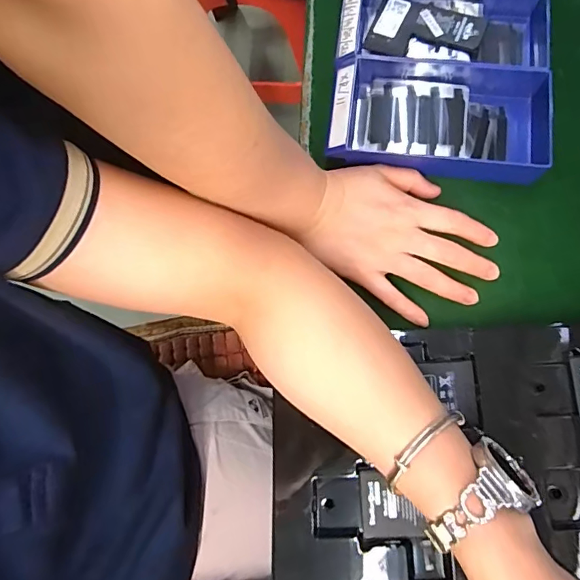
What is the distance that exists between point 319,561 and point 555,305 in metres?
0.253

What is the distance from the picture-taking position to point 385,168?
36.7 centimetres

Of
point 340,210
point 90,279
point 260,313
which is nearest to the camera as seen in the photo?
point 90,279

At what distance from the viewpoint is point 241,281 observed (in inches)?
11.75

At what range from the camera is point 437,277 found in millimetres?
355

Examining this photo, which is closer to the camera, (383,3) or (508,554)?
(508,554)

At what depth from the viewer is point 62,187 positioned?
0.236m

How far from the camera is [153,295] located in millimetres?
292

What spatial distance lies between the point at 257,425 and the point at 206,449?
0.209ft

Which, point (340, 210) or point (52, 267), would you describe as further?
point (340, 210)

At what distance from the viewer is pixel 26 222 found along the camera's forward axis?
0.753 ft

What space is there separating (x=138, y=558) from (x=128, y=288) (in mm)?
249

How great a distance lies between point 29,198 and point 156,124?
6.7 centimetres

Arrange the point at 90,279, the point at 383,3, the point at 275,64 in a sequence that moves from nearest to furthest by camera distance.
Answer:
the point at 90,279 < the point at 383,3 < the point at 275,64

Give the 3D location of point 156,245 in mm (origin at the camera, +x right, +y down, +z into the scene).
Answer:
(-73, -27, 271)

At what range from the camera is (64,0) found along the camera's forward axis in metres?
0.162

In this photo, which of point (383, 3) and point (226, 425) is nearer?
point (383, 3)

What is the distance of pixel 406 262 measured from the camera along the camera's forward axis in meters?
0.355

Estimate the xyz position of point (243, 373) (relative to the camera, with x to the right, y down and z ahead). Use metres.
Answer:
(-0.056, 0.105, 0.641)

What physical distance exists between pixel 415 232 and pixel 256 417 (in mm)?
324

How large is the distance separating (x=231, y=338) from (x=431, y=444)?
0.437 meters

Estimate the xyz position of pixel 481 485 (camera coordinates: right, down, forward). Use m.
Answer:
(0.108, 0.108, 0.264)

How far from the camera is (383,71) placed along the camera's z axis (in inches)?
14.87
